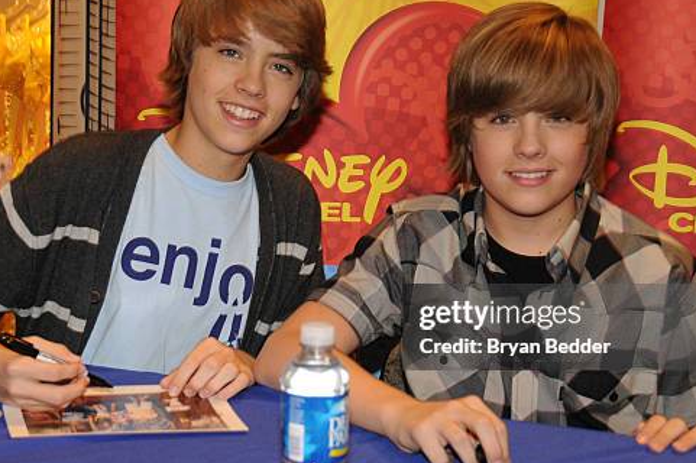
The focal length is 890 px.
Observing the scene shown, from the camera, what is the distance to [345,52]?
2.67m

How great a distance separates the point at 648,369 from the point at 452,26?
53.7 inches

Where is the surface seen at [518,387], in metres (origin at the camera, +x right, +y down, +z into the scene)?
(0.32, 0.29, 1.66)

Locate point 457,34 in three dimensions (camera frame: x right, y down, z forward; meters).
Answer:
(0.33, -0.59, 2.67)

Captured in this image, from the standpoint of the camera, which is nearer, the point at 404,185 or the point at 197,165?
the point at 197,165

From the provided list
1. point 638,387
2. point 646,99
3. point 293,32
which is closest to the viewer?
point 638,387

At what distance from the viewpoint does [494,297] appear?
1727 mm

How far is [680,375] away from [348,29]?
1.48 meters

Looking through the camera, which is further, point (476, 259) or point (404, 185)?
point (404, 185)

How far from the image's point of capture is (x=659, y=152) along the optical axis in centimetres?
261

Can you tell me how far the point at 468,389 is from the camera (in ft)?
5.54

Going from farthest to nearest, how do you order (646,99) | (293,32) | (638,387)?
(646,99) > (293,32) > (638,387)

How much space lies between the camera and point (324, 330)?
3.11 feet

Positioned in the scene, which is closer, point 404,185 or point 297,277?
point 297,277

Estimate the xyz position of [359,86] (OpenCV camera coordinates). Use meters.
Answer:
(0.03, -0.44, 2.68)

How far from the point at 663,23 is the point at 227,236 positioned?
56.5 inches

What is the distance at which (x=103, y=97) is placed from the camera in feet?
8.80

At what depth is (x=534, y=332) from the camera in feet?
5.52

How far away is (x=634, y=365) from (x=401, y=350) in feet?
1.45

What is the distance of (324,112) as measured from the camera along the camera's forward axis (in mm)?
2697

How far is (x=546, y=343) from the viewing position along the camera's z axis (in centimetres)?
167

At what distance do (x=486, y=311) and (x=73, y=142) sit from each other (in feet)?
3.18

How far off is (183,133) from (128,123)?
70 cm
